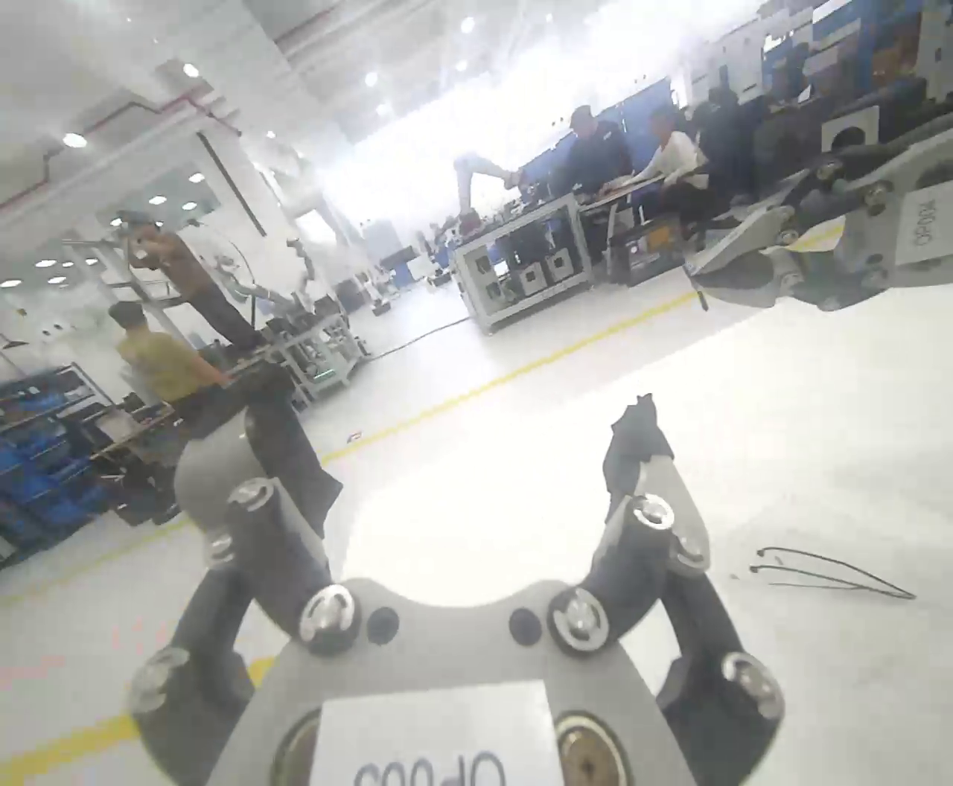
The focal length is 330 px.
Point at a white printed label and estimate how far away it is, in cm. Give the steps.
Location: (485, 735)
Edge pixels: (319, 733), (554, 733)
Span in the image = 554 - 319 = 235 px
Physical span ~ 3.4 cm
Distance from the camera = focal length * physical span / span in the image = 330 * 3.4 / 235 = 4.8 cm
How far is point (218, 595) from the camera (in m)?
0.075
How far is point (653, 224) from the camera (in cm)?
288.8
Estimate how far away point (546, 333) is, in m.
2.903
